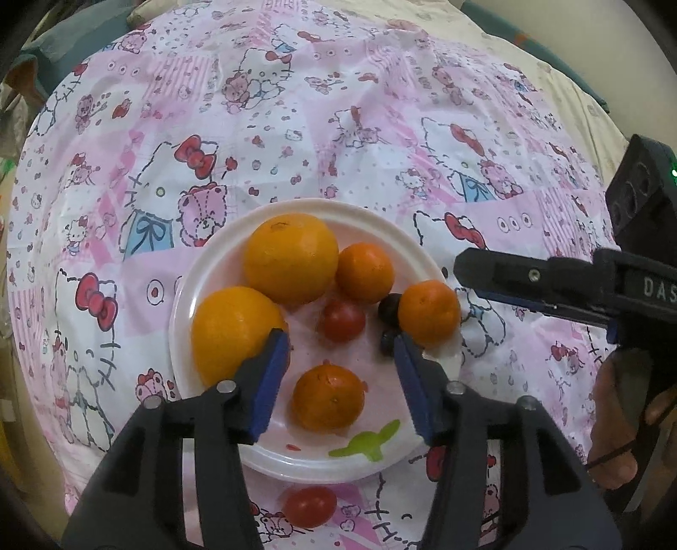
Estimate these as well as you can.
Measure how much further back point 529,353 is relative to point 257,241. ~46 millimeters
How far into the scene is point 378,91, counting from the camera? ~273 millimeters
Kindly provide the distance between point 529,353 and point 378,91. ~348 millimeters
